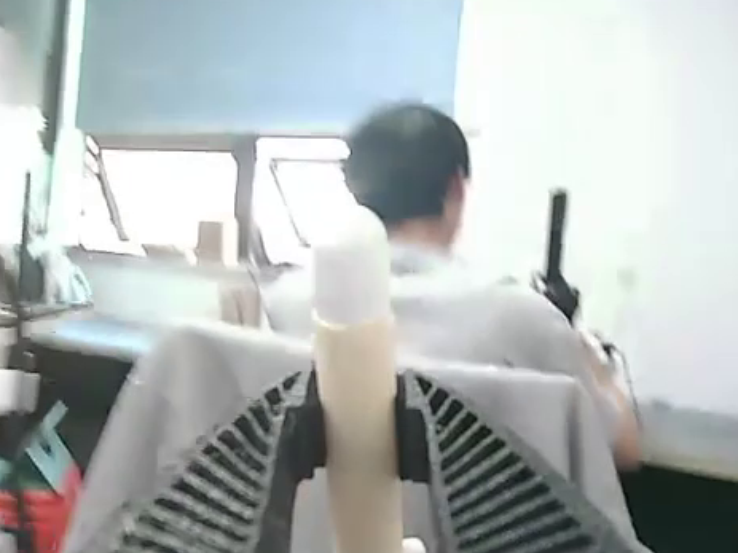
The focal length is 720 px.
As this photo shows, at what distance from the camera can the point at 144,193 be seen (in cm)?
257.1

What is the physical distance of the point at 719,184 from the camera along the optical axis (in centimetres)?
167.0

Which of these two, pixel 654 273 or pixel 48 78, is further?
pixel 48 78

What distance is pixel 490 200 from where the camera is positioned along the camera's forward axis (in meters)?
1.976

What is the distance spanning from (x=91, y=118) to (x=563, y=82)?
1.741m

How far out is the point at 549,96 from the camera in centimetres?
189.2

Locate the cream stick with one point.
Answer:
(357, 397)

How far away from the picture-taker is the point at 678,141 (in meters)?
1.722

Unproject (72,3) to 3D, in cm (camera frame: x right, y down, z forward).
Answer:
(-106.2, -98.0, 264.2)

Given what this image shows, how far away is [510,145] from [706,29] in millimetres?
547

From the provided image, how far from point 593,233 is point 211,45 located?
4.709 ft

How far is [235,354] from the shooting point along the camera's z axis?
0.669 meters

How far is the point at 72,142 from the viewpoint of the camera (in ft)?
8.742

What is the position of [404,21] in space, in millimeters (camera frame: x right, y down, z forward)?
(104, -754, 2121)

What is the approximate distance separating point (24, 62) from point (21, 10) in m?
0.180

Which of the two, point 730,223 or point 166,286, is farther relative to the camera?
point 166,286

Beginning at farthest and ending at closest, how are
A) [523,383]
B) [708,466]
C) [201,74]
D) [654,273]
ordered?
[201,74] → [654,273] → [708,466] → [523,383]

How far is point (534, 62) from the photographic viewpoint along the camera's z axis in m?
1.911
